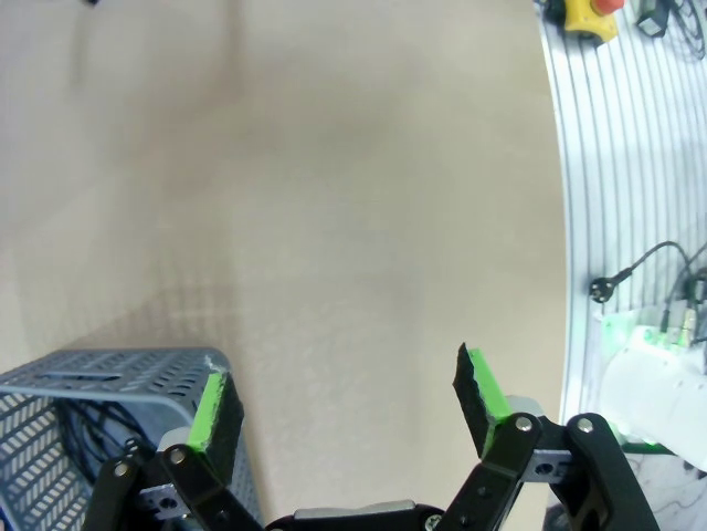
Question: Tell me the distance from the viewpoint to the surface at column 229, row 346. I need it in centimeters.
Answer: ~32.5 cm.

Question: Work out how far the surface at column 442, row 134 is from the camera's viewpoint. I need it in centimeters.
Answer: ~31.9 cm.

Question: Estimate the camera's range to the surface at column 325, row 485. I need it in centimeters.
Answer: ~35.0 cm.

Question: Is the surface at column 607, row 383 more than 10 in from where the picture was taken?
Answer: Yes.

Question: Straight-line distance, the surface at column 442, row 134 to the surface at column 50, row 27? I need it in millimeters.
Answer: ~416 mm.

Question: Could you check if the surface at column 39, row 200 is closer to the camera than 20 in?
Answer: Yes.

